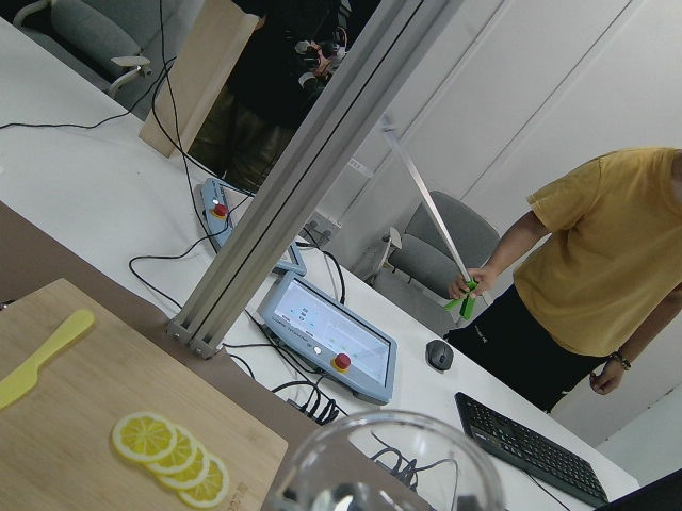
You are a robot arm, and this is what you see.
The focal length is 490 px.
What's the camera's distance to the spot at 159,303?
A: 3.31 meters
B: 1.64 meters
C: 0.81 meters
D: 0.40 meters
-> C: 0.81 meters
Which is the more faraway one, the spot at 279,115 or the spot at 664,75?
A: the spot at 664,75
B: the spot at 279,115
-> A: the spot at 664,75
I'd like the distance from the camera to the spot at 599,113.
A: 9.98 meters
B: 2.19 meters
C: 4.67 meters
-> B: 2.19 meters
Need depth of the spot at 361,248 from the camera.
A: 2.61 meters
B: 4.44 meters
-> A: 2.61 meters
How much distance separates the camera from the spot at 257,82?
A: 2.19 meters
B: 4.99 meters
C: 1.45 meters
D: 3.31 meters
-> C: 1.45 meters
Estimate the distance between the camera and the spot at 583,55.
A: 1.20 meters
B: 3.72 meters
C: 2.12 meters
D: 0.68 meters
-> C: 2.12 meters
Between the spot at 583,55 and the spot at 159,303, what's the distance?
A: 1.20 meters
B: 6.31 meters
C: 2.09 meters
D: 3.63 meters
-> C: 2.09 meters
